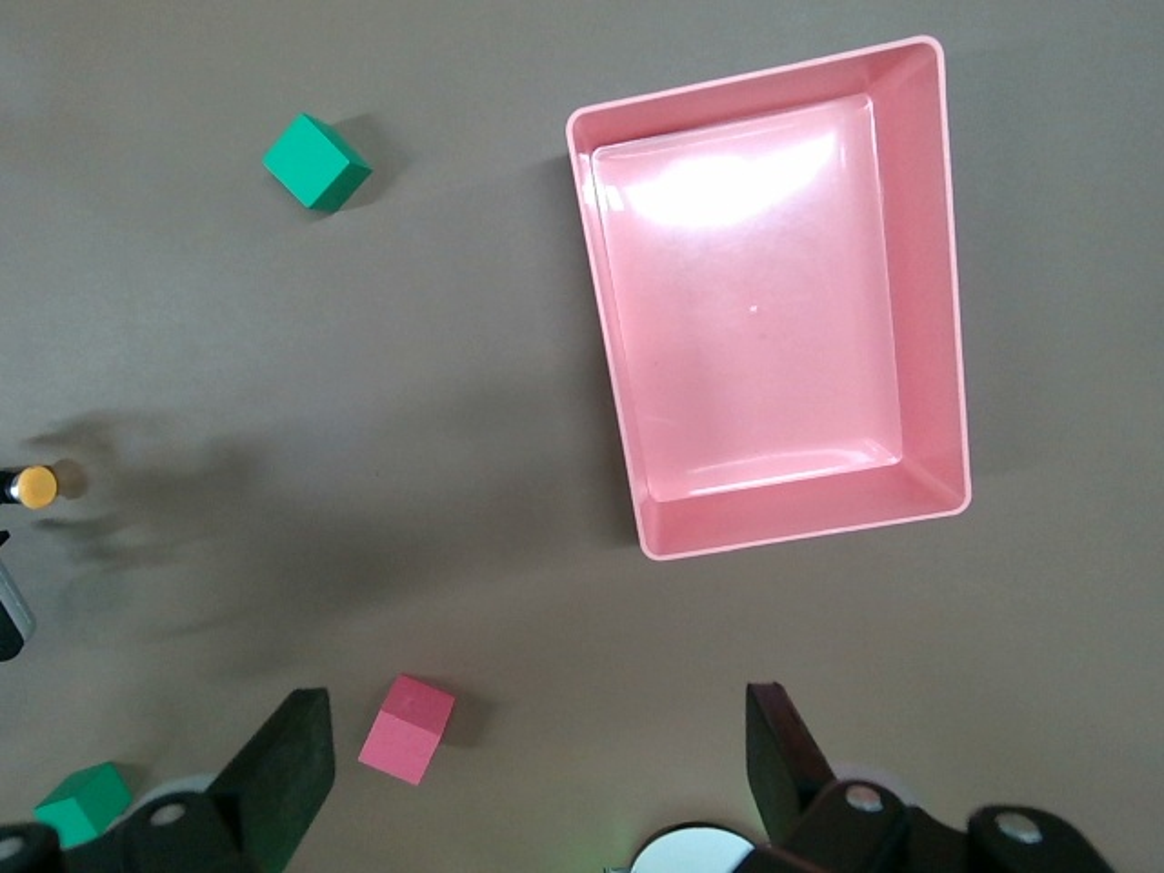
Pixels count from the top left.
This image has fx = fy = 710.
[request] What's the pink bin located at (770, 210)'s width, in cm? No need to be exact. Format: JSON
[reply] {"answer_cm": 26}
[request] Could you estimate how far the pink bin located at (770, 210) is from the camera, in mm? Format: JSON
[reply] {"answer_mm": 555}
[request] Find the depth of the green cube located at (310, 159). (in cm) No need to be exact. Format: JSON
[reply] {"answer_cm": 52}
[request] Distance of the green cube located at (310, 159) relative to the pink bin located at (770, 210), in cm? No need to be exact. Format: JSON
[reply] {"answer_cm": 35}
